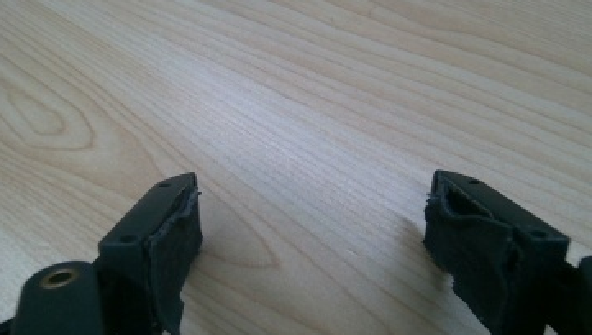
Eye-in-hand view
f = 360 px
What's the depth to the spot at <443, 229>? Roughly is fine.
8 cm
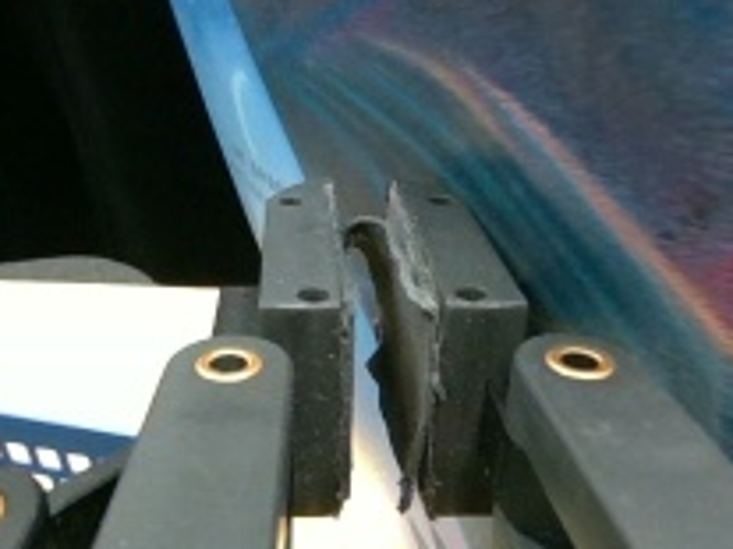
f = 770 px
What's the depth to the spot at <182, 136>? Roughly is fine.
140 cm
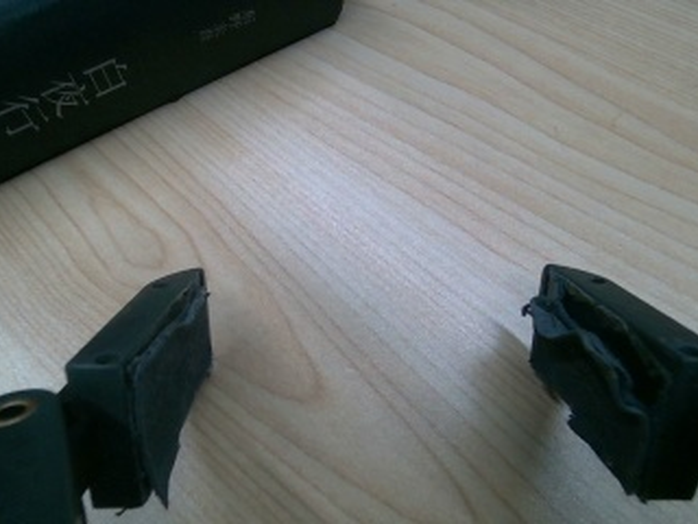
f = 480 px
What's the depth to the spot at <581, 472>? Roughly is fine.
10 cm
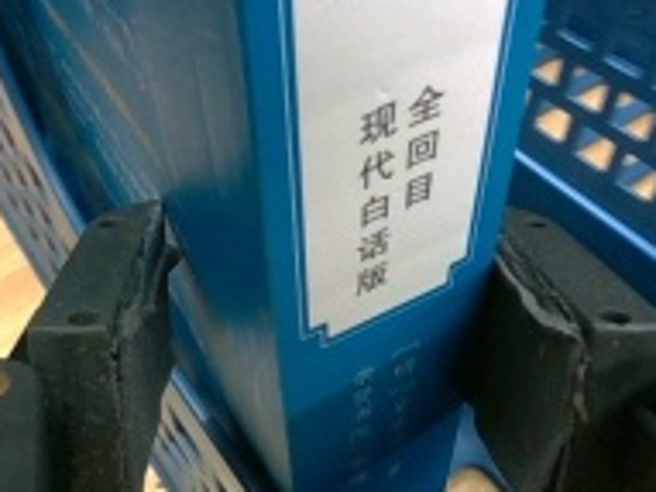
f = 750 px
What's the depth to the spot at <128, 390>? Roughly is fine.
8 cm
